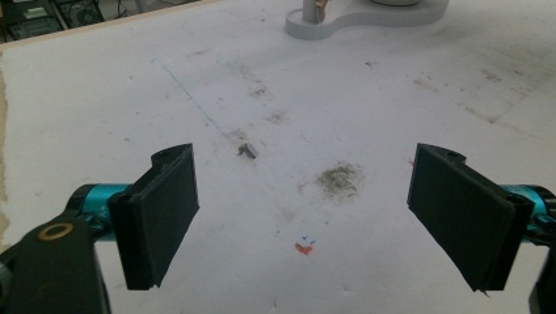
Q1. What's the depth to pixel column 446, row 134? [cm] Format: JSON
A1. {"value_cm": 21.7}

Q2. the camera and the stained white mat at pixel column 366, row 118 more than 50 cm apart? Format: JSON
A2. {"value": false}

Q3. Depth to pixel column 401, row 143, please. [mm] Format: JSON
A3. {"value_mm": 210}

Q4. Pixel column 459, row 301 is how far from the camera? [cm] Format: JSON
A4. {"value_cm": 13.5}

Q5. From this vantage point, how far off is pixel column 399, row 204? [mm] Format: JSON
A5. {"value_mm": 173}

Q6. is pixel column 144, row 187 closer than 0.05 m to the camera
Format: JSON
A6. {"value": false}

